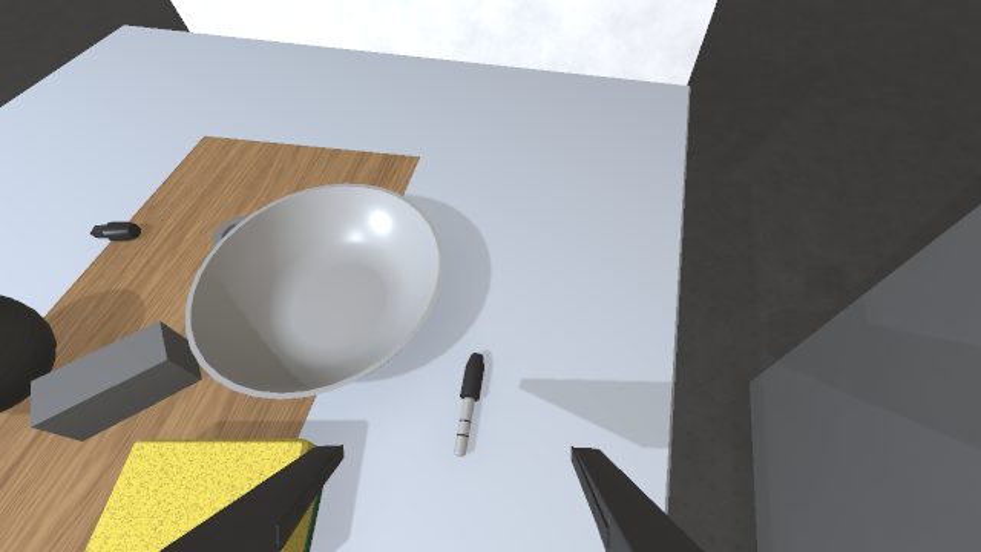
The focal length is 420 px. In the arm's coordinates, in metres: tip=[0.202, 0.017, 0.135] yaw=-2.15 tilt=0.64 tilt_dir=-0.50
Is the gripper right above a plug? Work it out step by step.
Plug: pixel (469, 399)
Going straight down, the gripper lands at: (479, 492)
Gap right in the image ≈ -0.007 m
Gap up in the image ≈ 0.045 m
Image right, in the arm's axes = (cos(yaw), sin(yaw)) = (cos(-2.15), sin(-2.15)) = (-0.547, -0.837)
Image up, in the arm's axes = (-sin(yaw), cos(yaw)) = (0.837, -0.547)
Move = gap right × image right + gap up × image up = -0.007 × (-0.547, -0.837) + 0.045 × (0.837, -0.547) = (0.041, -0.019) m
Goal = tip + move = (0.202, 0.017) + (0.041, -0.019) = (0.243, -0.002) m
Distance to move = √(0.041² + (-0.019)²) = 0.045 m
Lined up (within 0.02 m)? 0.045 ≥ 0.02, so no
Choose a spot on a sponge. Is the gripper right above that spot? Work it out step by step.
Sponge: pixel (190, 489)
Going straight down, the gripper lands at: (479, 492)
Gap right in the image ≈ -0.128 m
Gap up in the image ≈ -0.003 m
Image right, in the arm's axes = (cos(yaw), sin(yaw)) = (cos(-2.15), sin(-2.15)) = (-0.547, -0.837)
Image up, in the arm's axes = (-sin(yaw), cos(yaw)) = (0.837, -0.547)
Move = gap right × image right + gap up × image up = -0.128 × (-0.547, -0.837) + (-0.003) × (0.837, -0.547) = (0.068, 0.109) m
Goal = tip + move = (0.202, 0.017) + (0.068, 0.109) = (0.270, 0.126) m
Distance to move = √(0.068² + 0.109²) = 0.128 m
Lined up (within 0.02 m)? 0.128 ≥ 0.02, so no
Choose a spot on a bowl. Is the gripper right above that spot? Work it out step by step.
Bowl: pixel (314, 290)
Going straight down, the gripper lands at: (479, 492)
Gap right in the image ≈ -0.113 m
Gap up in the image ≈ 0.120 m
Image right, in the arm's axes = (cos(yaw), sin(yaw)) = (cos(-2.15), sin(-2.15)) = (-0.547, -0.837)
Image up, in the arm's axes = (-sin(yaw), cos(yaw)) = (0.837, -0.547)
Move = gap right × image right + gap up × image up = -0.113 × (-0.547, -0.837) + 0.120 × (0.837, -0.547) = (0.162, 0.029) m
Goal = tip + move = (0.202, 0.017) + (0.162, 0.029) = (0.364, 0.046) m
Distance to move = √(0.162² + 0.029²) = 0.165 m
Lined up (within 0.02 m)? 0.165 ≥ 0.02, so no
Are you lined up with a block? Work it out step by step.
Block: pixel (112, 384)
Going straight down, the gripper lands at: (479, 492)
Gap right in the image ≈ -0.193 m
Gap up in the image ≈ 0.047 m
Image right, in the arm's axes = (cos(yaw), sin(yaw)) = (cos(-2.15), sin(-2.15)) = (-0.547, -0.837)
Image up, in the arm's axes = (-sin(yaw), cos(yaw)) = (0.837, -0.547)
Move = gap right × image right + gap up × image up = -0.193 × (-0.547, -0.837) + 0.047 × (0.837, -0.547) = (0.145, 0.136) m
Goal = tip + move = (0.202, 0.017) + (0.145, 0.136) = (0.347, 0.153) m
Distance to move = √(0.145² + 0.136²) = 0.199 m
Lined up (within 0.02 m)? 0.199 ≥ 0.02, so no
